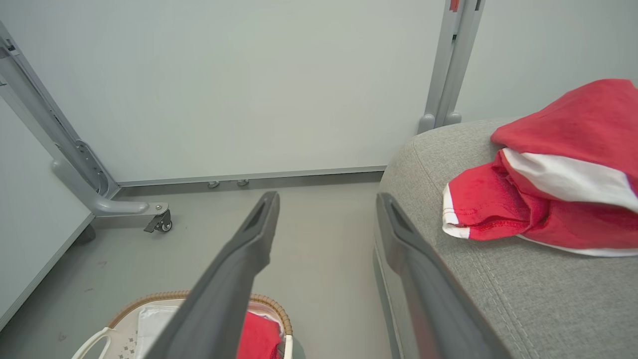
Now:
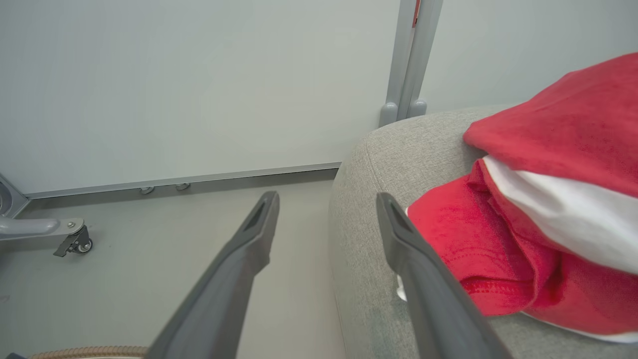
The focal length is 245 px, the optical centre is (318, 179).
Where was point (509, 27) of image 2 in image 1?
[539, 49]
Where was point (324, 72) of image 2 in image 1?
[372, 88]
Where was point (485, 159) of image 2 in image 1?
[504, 149]
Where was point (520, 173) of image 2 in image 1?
[524, 154]
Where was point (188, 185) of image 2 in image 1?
[247, 182]
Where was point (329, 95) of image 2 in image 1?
[375, 107]
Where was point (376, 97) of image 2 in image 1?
[414, 110]
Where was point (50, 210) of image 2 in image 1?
[133, 197]
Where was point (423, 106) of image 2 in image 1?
[458, 118]
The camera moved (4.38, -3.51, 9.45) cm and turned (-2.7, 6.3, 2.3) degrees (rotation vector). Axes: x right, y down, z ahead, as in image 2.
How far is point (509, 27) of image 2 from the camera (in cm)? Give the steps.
In image 1: (539, 49)
Lens distortion: too large to triangulate
Estimated depth ≈ 46.9 cm
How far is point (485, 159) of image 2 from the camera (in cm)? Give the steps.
In image 1: (504, 149)
Lens distortion: small
With the camera's turn undone = (504, 149) rotated by (2.7, -6.3, -2.3) degrees = (464, 133)
Disparity in y = 133 - 159 = -26 px
Pixels from centre = 133 - 179 = -46 px
Depth = (focal length × move down - pixels from centre × move ahead) / disparity = (245 × (-3.51) - (-46) × 9.45) / (-26) = (-859.95 - (-434.7)) / (-26) = -425.25 / (-26) = 16.4 cm
